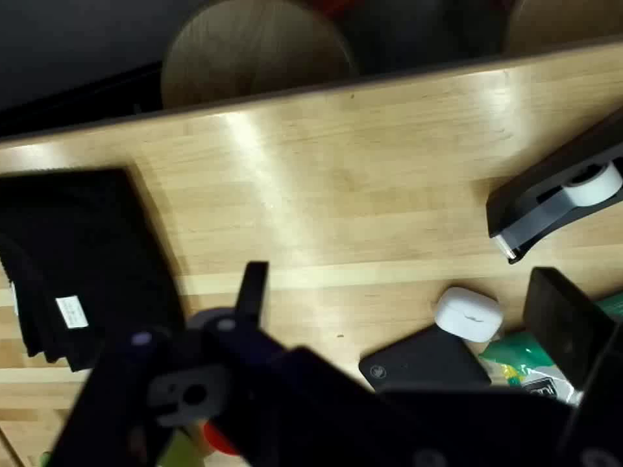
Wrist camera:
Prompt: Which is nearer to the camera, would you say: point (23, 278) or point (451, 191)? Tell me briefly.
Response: Closer: point (451, 191)

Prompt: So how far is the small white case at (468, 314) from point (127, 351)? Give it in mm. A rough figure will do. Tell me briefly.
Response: Looks like 419 mm.

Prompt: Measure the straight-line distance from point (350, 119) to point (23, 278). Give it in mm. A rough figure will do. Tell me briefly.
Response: Estimated: 414 mm.

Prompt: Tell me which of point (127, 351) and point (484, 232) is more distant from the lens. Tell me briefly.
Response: It's point (484, 232).

